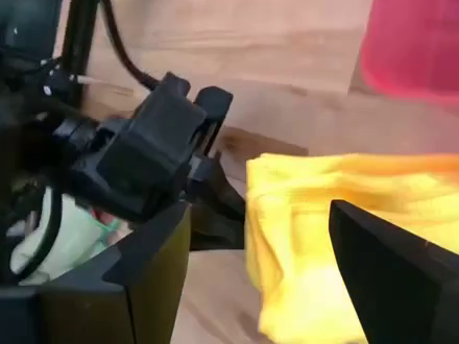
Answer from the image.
Euclidean distance, fingertips → the yellow towel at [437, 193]? 12.3 centimetres.
